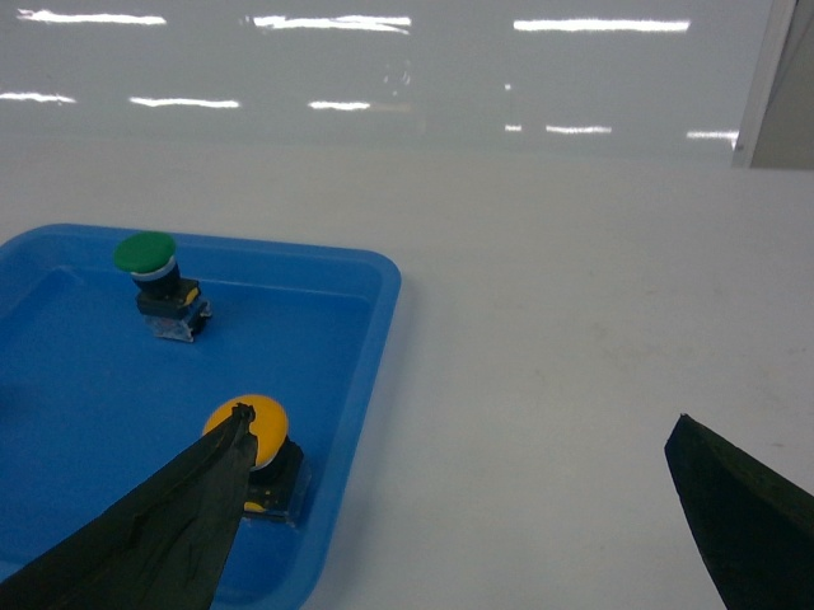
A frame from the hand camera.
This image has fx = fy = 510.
In this picture, the tray located at <103, 399> is left of the gripper or right?
left
my fingertips and the yellow button located at <270, 426>, less than 10 in apart?
Yes.
I'm aiming for the green button located at <148, 250>: left or right from here?
left
Camera-to-tray located at <103, 399> range? I need it in inches.
13.3
